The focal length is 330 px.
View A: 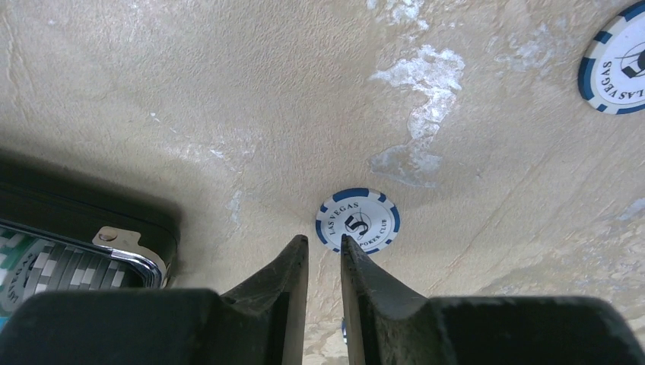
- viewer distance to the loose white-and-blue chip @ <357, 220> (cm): 16
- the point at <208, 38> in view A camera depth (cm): 11
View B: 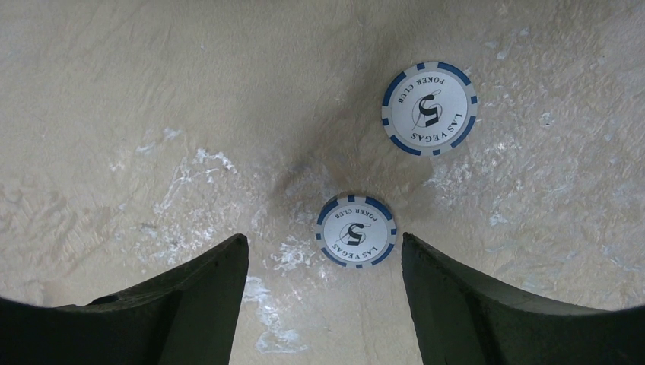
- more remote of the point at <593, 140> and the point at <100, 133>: point at <100, 133>
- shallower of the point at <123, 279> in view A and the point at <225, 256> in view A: point at <123, 279> in view A
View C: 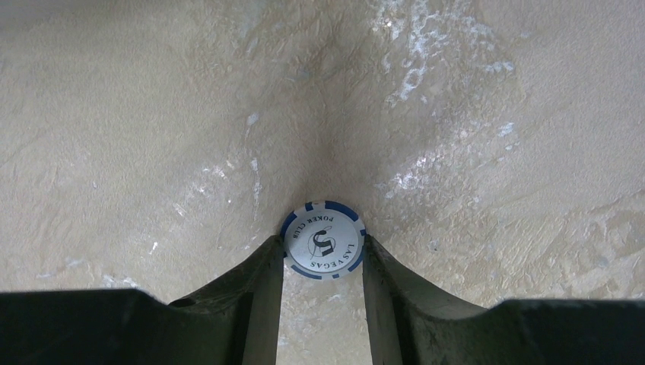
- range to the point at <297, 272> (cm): 16
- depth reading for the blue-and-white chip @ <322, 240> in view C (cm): 15
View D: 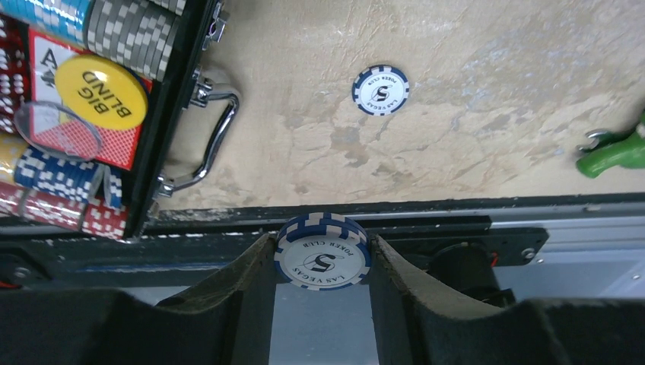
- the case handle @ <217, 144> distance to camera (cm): 27
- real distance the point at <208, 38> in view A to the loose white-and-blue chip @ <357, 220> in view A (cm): 10
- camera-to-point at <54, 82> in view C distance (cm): 12
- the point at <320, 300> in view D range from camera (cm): 49
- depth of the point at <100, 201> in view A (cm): 14
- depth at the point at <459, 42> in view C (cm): 12
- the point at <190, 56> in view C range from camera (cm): 12
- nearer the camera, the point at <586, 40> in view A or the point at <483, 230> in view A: point at <586, 40> in view A
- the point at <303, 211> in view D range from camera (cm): 35
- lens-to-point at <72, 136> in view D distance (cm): 23
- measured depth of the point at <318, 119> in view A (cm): 13
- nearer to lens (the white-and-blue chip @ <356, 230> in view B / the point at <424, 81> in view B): point at <424, 81> in view B
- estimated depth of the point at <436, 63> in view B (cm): 14
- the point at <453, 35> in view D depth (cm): 22
